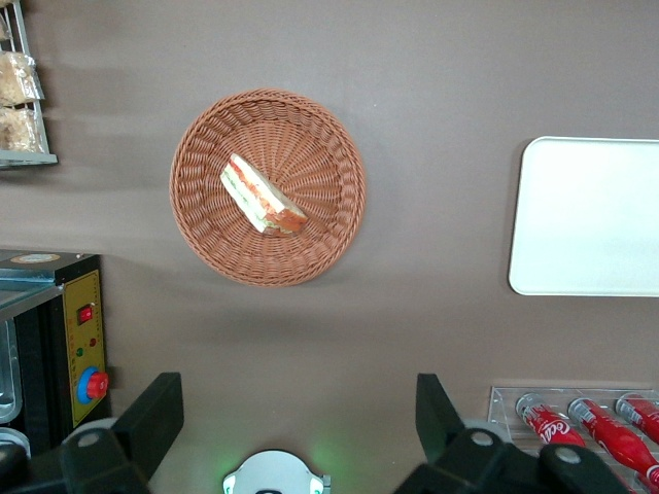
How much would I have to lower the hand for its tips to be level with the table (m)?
0.507 metres

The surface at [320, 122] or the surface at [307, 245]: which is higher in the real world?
the surface at [320, 122]

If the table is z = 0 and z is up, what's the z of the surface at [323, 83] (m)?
0.000 metres

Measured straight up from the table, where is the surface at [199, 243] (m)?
0.045 metres

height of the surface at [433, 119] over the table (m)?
0.000 metres

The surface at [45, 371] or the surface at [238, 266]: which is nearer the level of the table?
the surface at [238, 266]

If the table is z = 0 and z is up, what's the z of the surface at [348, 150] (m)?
0.055 metres

